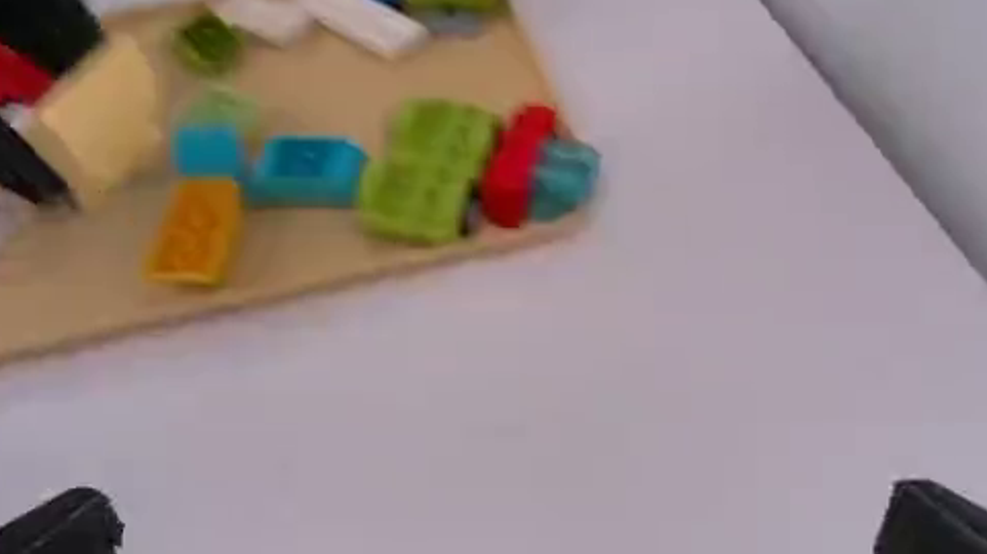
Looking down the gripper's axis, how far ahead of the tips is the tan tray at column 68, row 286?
The forward distance from the fingertips along the approach axis to the tan tray at column 68, row 286 is 284 millimetres.
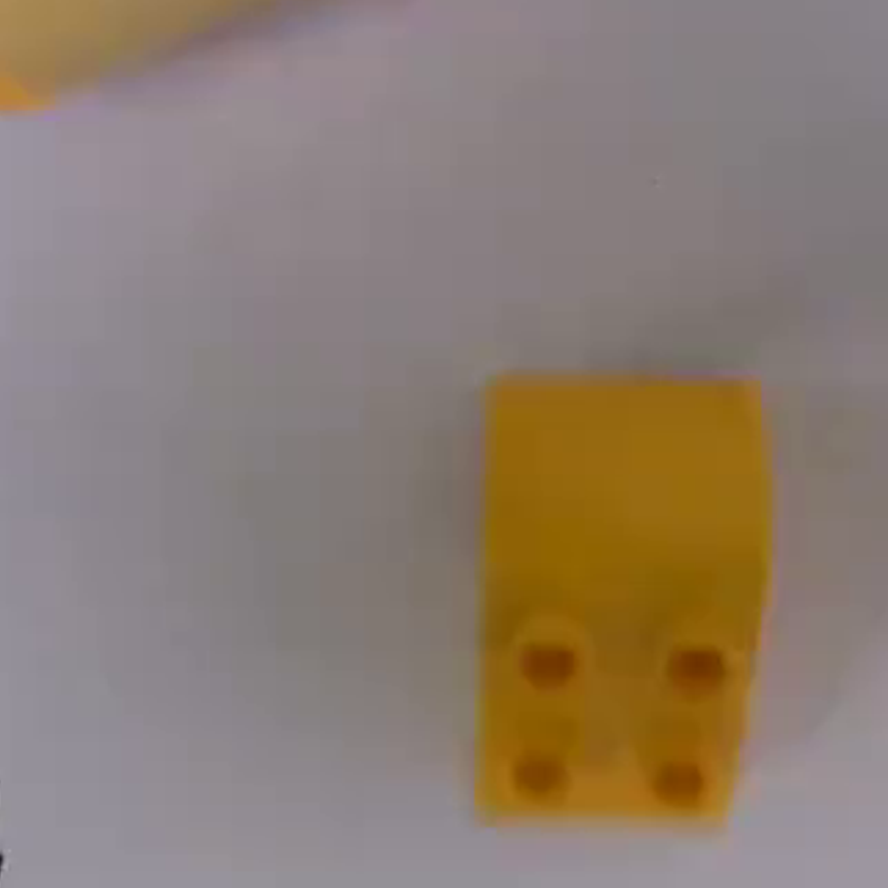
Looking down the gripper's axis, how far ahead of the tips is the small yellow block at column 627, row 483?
The forward distance from the fingertips along the approach axis to the small yellow block at column 627, row 483 is 31 millimetres.
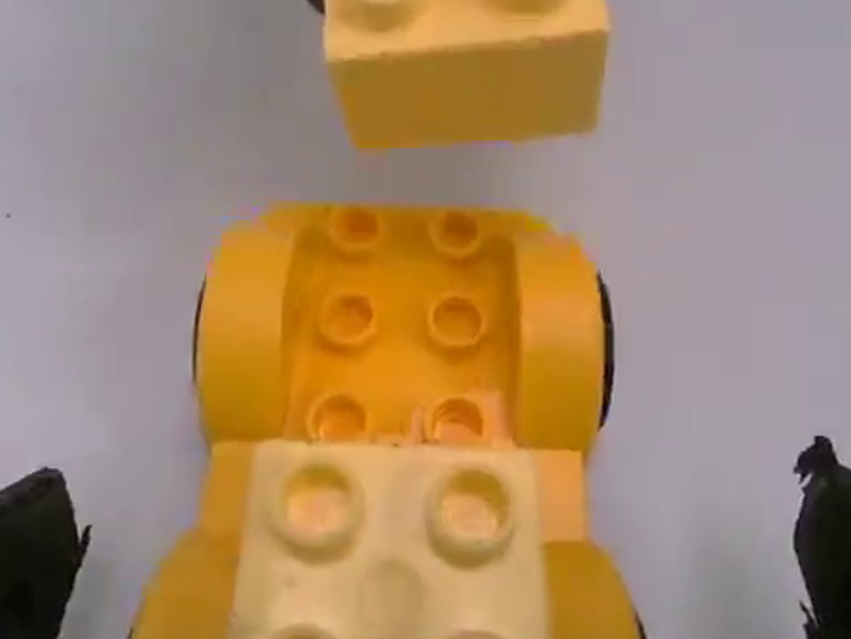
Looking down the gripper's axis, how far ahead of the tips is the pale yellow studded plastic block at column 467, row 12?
The forward distance from the fingertips along the approach axis to the pale yellow studded plastic block at column 467, row 12 is 17 millimetres.
